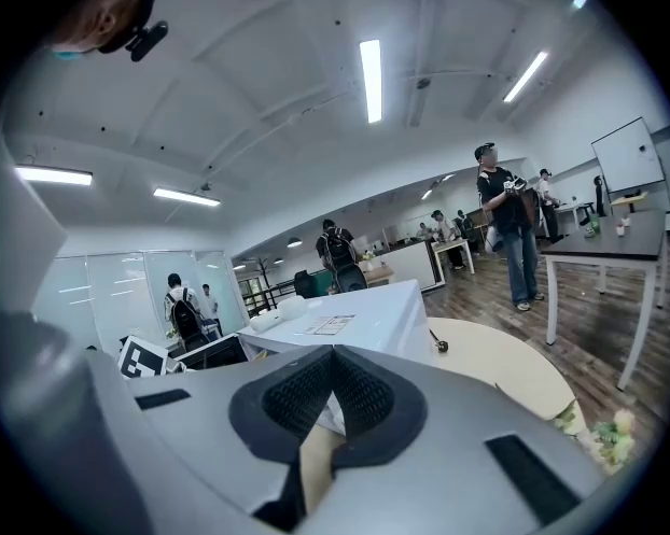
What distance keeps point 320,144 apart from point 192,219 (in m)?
3.64

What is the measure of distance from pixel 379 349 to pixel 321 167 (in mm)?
3907

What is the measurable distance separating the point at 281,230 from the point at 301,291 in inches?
58.39

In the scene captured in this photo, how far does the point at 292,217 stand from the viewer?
11.702 feet

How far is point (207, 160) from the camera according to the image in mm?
2442

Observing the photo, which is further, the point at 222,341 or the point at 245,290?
the point at 245,290

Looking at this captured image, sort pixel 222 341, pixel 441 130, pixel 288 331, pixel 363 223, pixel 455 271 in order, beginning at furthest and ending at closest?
pixel 363 223 > pixel 455 271 > pixel 441 130 > pixel 222 341 > pixel 288 331

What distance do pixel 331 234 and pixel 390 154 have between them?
99.56 inches

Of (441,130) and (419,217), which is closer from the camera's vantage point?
(441,130)

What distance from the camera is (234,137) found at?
2249 millimetres

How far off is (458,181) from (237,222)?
6703 millimetres

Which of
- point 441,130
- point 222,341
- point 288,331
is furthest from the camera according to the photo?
point 441,130

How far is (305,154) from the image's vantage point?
330.8 cm

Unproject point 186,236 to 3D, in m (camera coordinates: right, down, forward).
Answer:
(-3.538, -0.738, 3.040)

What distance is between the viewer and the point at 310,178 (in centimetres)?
336.4

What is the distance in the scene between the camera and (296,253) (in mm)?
5122

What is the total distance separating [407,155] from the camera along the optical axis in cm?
284.8

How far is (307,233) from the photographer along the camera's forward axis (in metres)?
4.95

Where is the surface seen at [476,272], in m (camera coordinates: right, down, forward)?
(3.158, 0.129, 2.952)

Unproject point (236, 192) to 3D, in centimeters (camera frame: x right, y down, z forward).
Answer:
(-257.3, -196.7, 362.7)

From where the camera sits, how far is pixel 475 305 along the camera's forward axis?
1862 millimetres

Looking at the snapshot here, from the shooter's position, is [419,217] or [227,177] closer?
[227,177]

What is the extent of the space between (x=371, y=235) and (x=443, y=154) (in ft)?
9.28
